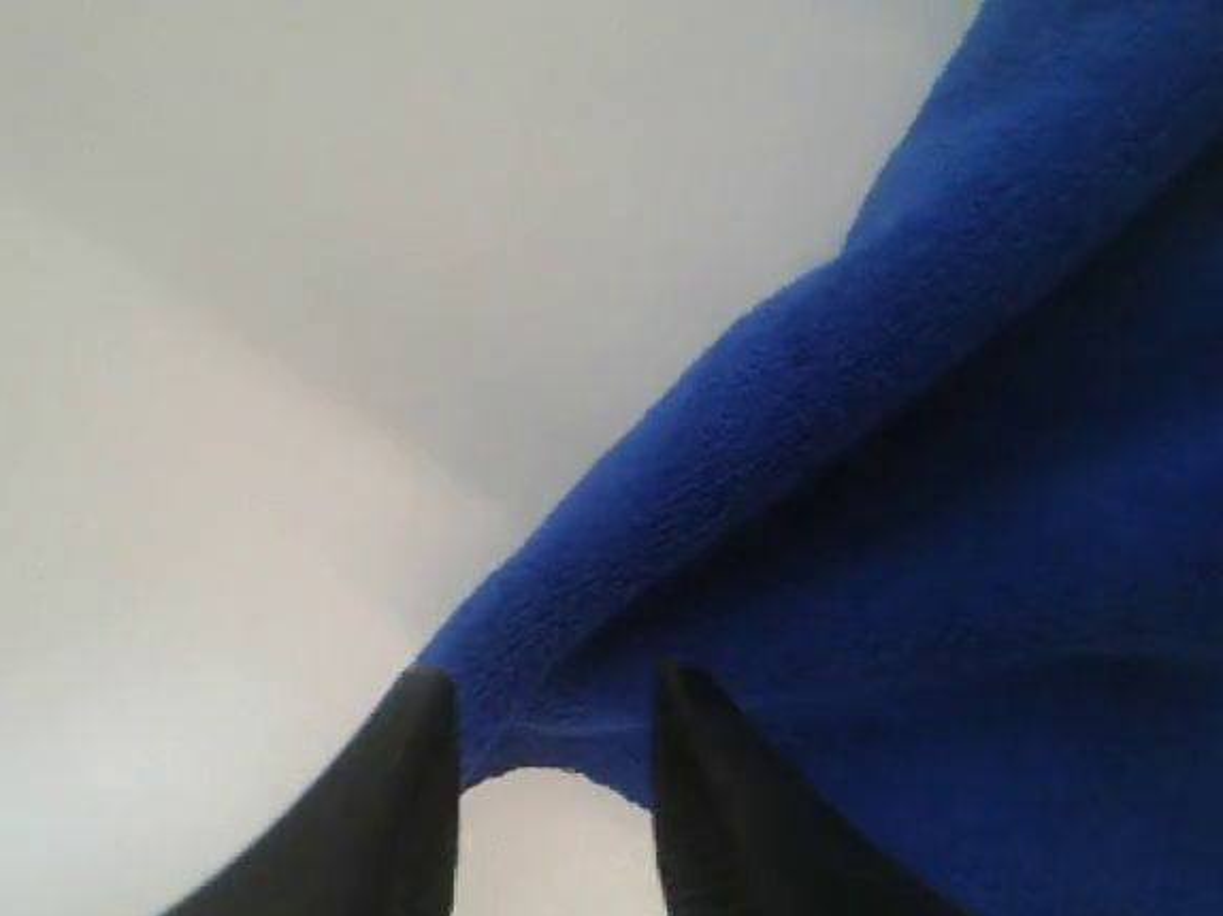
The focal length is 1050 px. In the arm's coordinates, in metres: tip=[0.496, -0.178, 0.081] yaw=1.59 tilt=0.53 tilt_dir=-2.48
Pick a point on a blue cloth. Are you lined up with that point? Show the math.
Blue cloth: at (917, 510)
Spot straight below the gripper: (604, 710)
Error right in the picture ≈ 0.040 m
Error up in the picture ≈ 0.027 m
Picture right, in the arm's axes = (cos(yaw), sin(yaw)) = (cos(1.59), sin(1.59)) = (-0.019, 1.000)
Picture up, in the arm's axes = (-sin(yaw), cos(yaw)) = (-1.000, -0.019)
Move = error right * picture right + error up * picture up = 0.040 * (-0.019, 1.000) + 0.027 * (-1.000, -0.019) = (-0.028, 0.039) m
New position = tip + move = (0.496, -0.178) + (-0.028, 0.039) = (0.468, -0.139) m
Length of the move = sqrt((-0.028)^2 + 0.039^2) = 0.048 m
Lined up (within 0.02 m)? 0.048 >= 0.02, so no
